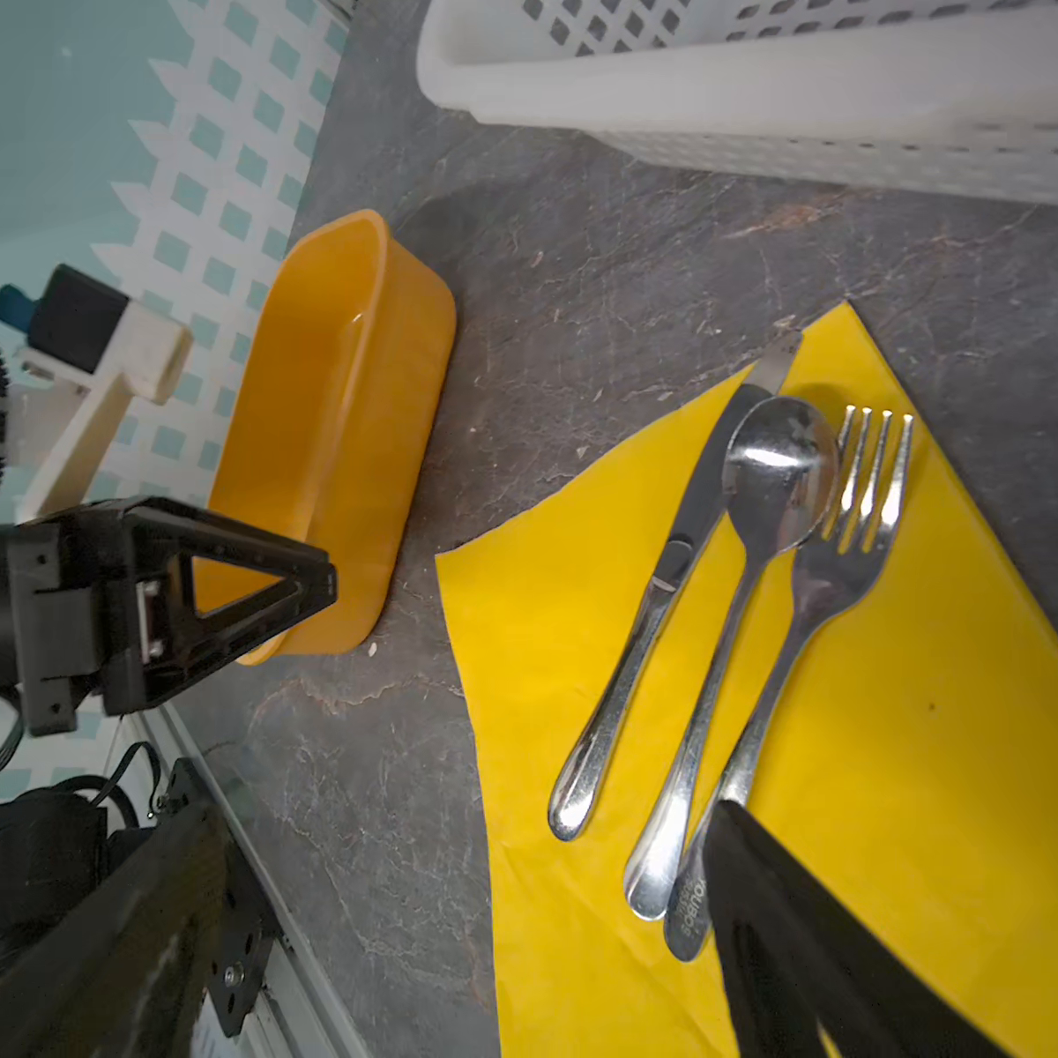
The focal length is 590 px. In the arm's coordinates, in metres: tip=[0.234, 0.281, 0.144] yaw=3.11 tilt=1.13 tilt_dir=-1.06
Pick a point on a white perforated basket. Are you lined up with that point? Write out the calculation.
White perforated basket: at (914, 91)
Spot straight below the gripper: (777, 813)
Gap right in the image ≈ 0.083 m
Gap up in the image ≈ 0.102 m
Image right, in the arm's axes = (cos(yaw), sin(yaw)) = (cos(3.11), sin(3.11)) = (-1.000, 0.032)
Image up, in the arm's axes = (-sin(yaw), cos(yaw)) = (-0.032, -1.000)
Move = gap right * image right + gap up * image up = 0.083 * (-1.000, 0.032) + 0.102 * (-0.032, -1.000) = (-0.086, -0.099) m
Goal = tip + move = (0.234, 0.281) + (-0.086, -0.099) = (0.148, 0.182) m
Distance to move = sqrt((-0.086)^2 + (-0.099)^2) = 0.131 m
Lined up (within 0.02 m)? 0.131 >= 0.02, so no
